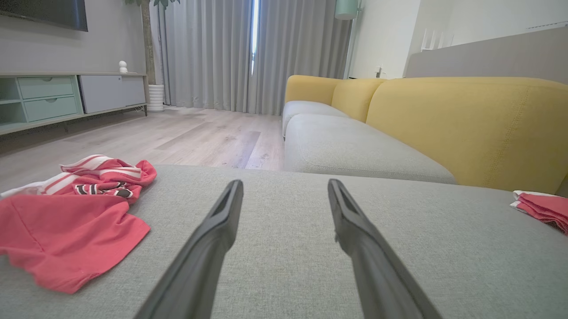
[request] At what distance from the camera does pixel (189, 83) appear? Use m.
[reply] 3.57
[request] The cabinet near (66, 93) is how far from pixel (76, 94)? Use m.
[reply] 0.09
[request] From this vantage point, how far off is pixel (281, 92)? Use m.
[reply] 3.64
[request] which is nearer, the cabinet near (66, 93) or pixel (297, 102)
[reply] cabinet near (66, 93)
